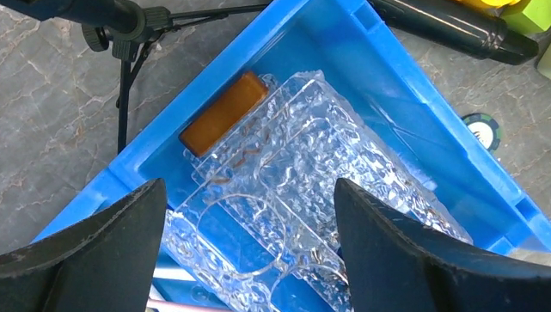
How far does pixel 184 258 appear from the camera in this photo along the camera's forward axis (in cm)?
19.6

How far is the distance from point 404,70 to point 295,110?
61 millimetres

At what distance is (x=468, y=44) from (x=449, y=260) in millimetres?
248

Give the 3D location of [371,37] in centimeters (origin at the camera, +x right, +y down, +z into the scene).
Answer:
(4.7, -5.8, 18.1)

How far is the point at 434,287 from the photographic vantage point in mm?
69

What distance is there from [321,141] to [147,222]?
12.4cm

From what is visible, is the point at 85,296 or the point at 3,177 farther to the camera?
the point at 3,177

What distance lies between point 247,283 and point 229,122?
0.09 meters

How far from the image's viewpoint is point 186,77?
285 mm

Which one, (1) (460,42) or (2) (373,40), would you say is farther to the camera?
(1) (460,42)

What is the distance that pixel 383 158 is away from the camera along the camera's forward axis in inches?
8.52

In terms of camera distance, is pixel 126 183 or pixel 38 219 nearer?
pixel 126 183

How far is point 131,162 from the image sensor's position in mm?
187

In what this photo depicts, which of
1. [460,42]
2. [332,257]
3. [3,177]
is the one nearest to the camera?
[332,257]

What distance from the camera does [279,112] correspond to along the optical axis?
0.21 m

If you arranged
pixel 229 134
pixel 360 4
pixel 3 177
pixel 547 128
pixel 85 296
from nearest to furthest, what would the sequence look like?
1. pixel 85 296
2. pixel 360 4
3. pixel 229 134
4. pixel 3 177
5. pixel 547 128

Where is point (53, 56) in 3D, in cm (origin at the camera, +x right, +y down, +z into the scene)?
(-17.3, -7.7, 27.4)

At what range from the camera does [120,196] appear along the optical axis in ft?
0.62

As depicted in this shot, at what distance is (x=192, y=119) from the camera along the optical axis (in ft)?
0.65

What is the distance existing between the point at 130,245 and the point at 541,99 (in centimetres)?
33.8

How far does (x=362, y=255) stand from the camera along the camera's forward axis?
111mm

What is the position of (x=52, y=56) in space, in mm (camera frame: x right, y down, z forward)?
(-174, -77, 274)

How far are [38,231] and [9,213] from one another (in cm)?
2.8
